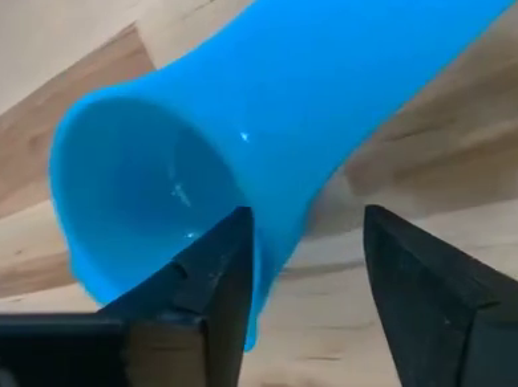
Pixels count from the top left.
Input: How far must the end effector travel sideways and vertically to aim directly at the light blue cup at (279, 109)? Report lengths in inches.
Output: Left by 0.4 in / up by 1.3 in
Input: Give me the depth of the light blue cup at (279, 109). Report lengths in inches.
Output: Around 3.4 in
